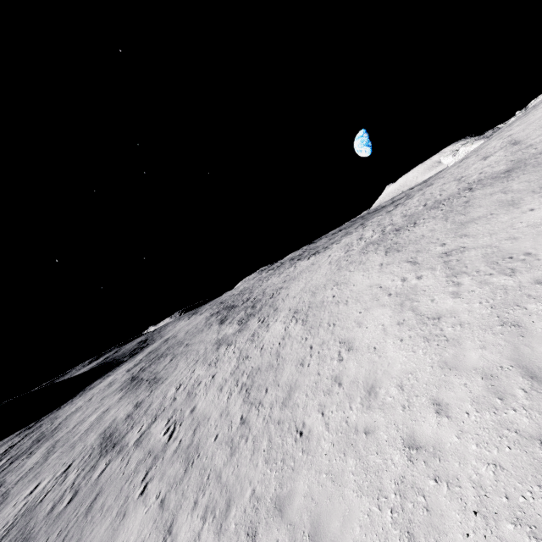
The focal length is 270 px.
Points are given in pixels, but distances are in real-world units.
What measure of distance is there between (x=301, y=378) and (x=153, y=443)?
446 inches

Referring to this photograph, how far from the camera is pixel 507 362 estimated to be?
6035 millimetres

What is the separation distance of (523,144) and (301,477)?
2004 centimetres

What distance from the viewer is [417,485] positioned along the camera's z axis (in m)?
5.50

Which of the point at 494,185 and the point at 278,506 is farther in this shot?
the point at 494,185

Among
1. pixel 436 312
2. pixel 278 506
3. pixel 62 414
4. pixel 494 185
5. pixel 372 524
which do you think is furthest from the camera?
pixel 62 414

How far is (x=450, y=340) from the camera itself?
25.3 ft

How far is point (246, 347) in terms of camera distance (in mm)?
21062

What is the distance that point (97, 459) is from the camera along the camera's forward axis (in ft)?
64.5

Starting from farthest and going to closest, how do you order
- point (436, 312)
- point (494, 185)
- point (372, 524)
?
point (494, 185) > point (436, 312) > point (372, 524)

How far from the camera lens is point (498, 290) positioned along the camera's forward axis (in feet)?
25.8

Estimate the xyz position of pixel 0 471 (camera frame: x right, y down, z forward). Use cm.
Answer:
(-3101, 2296, 3106)

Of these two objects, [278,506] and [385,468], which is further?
[278,506]

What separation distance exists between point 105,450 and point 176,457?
36.5ft

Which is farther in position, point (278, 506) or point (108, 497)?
point (108, 497)

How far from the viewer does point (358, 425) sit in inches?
305

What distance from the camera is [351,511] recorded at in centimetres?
602

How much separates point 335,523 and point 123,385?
39.3 metres

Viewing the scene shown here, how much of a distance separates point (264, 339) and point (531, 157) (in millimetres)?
18070

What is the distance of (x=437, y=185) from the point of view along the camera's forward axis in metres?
24.3

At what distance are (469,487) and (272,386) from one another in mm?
9194

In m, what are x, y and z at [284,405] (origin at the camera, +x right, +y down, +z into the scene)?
(0.57, 5.52, 11.14)

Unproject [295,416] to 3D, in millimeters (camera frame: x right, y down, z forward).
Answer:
(900, 5418, 10109)
